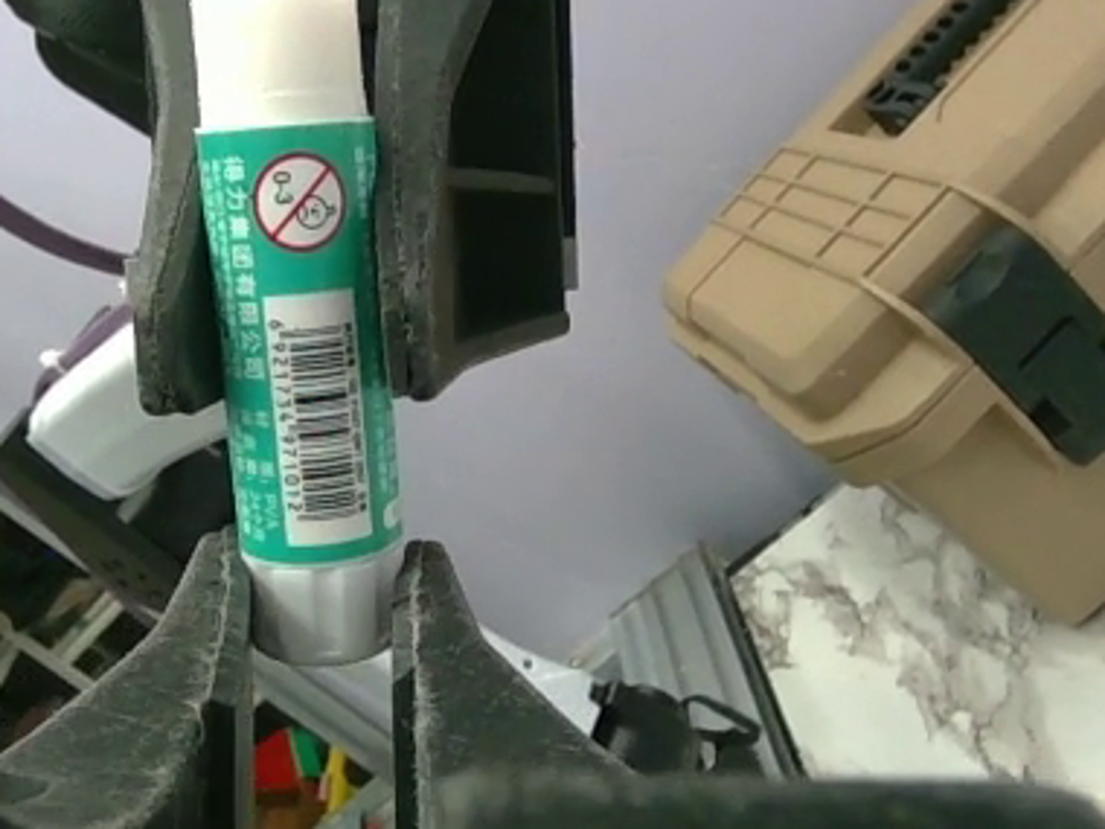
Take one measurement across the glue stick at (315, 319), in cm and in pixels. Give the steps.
Real size ≈ 1.6 cm
Endpoints: (222, 326), (378, 315)
Size in pixels = √((378 - 222)² + (326 - 315)²) = 156 px
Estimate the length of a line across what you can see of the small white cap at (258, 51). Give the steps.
Real size ≈ 1.7 cm
Endpoints: (197, 56), (359, 43)
Size in pixels = √((359 - 197)² + (56 - 43)²) = 163 px
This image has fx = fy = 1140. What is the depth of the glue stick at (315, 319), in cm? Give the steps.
Distance = focal length · real size / size in pixels = 1140 · 1.6 / 156 = 11.7 cm
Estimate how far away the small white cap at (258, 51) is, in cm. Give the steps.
Distance = focal length · real size / size in pixels = 1140 · 1.7 / 163 = 11.9 cm
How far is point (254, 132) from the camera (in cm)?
11.3
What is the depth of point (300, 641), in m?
0.12
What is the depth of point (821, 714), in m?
0.66
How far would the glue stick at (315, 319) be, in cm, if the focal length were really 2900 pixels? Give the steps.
Distance = focal length · real size / size in pixels = 2900 · 1.6 / 156 = 29.7 cm
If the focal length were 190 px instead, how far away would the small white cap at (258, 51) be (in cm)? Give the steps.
Distance = focal length · real size / size in pixels = 190 · 1.7 / 163 = 2.0 cm
